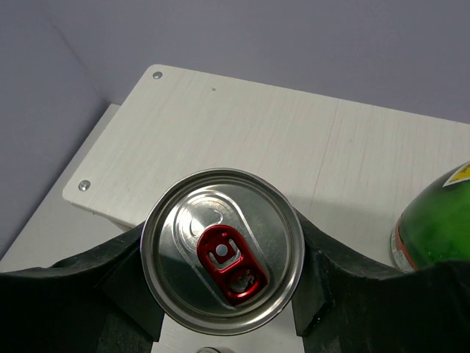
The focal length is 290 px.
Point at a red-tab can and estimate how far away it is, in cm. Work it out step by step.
Position in the image: (222, 248)
Opposite edges: (209, 333), (234, 170)
Size in pixels = √((234 − 209)² + (333 − 170)²) = 165 px
Actual size ≈ 5.7 cm
Depth = focal length × actual size ÷ size in pixels = 290 × 5.7 ÷ 165 = 10.0 cm
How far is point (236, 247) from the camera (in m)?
0.101
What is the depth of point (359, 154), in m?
0.276
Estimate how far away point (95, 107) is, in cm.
80.1
